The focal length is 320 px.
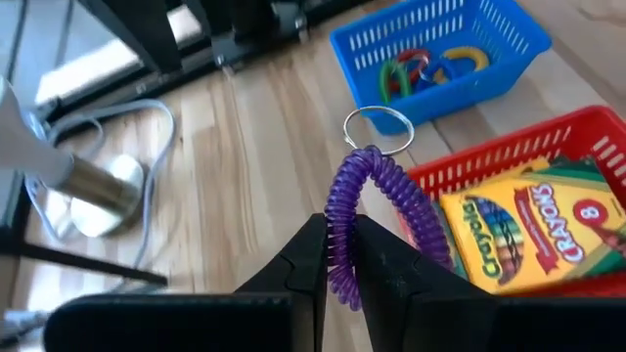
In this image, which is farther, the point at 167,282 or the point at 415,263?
the point at 167,282

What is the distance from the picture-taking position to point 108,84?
0.454m

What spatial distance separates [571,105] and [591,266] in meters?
0.152

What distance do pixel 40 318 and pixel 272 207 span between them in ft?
0.888

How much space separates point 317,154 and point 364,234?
23.6 cm

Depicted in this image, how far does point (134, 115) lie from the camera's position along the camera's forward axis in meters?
0.434

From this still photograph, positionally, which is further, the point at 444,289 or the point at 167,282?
the point at 167,282

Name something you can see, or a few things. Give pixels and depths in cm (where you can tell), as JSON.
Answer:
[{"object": "yellow-and-green crayon box", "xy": [533, 230], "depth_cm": 20.0}, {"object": "purple coil keychain", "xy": [367, 210]}, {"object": "thin metal key ring", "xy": [379, 129]}]

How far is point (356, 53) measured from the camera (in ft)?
1.083

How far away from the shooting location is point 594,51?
283 mm

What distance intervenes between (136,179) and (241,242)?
0.158 meters

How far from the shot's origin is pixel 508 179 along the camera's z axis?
0.713 ft

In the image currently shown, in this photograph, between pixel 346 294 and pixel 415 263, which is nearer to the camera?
pixel 415 263

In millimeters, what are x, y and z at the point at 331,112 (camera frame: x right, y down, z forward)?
(17, -70, 340)

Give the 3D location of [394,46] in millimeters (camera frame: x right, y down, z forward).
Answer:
(84, -138, 331)

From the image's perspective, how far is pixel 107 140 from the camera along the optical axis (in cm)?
42.9

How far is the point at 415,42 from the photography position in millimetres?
329

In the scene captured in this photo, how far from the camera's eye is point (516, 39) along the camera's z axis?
0.266 meters
